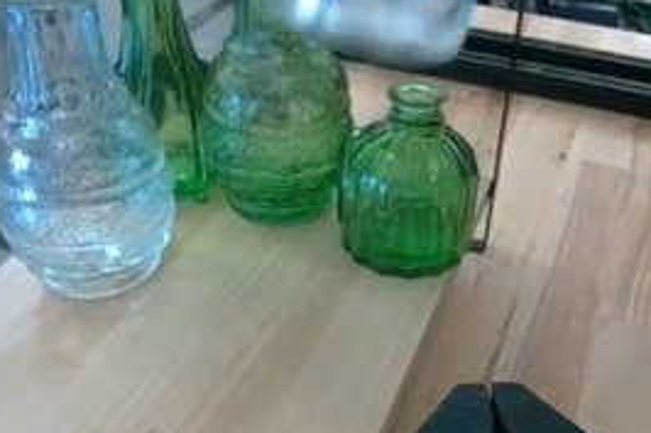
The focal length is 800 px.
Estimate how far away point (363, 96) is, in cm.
62.8
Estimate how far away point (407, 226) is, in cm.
36.6
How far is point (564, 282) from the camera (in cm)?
46.1
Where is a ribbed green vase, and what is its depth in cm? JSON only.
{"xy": [275, 101], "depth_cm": 36.6}
